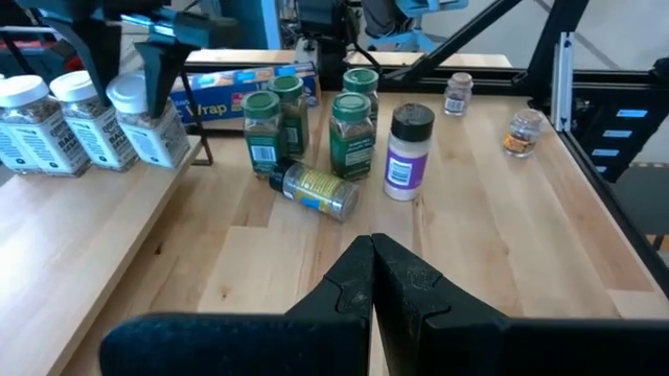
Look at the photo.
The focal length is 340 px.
[INFO] the yellow label at (319, 184)_width: 4.5 cm
[INFO] the black lid at (412, 115) physical width: 4.2 cm
[INFO] estimated depth of the black lid at (412, 115): 36.0 cm
[INFO] the yellow label at (319, 184) observed depth: 38.4 cm
